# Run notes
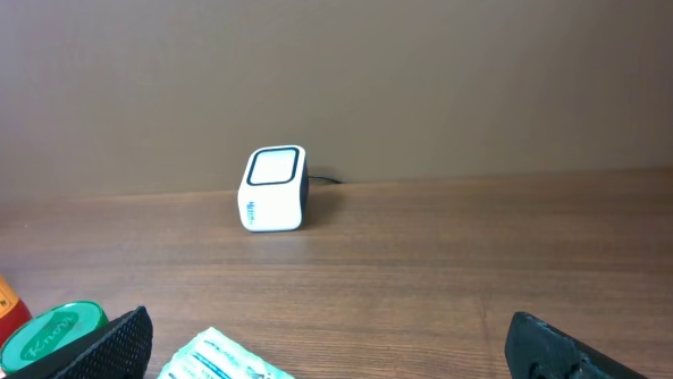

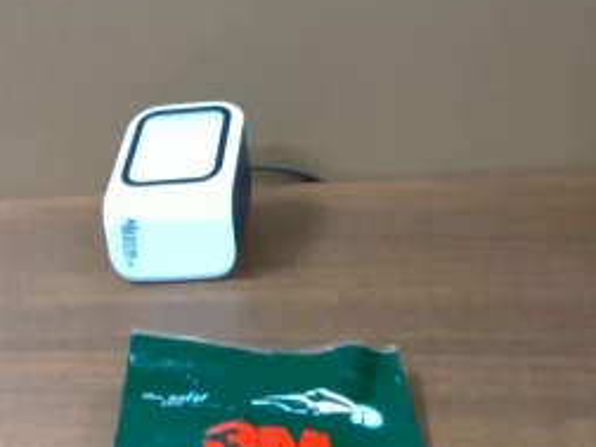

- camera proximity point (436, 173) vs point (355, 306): point (355, 306)
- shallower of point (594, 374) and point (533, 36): point (594, 374)
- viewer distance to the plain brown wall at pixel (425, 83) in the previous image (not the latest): 557 mm
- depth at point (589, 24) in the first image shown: 495 mm
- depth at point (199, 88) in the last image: 626 mm
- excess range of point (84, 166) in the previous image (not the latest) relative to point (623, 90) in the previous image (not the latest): 186 mm
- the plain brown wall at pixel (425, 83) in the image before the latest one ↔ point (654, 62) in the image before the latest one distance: 301 mm
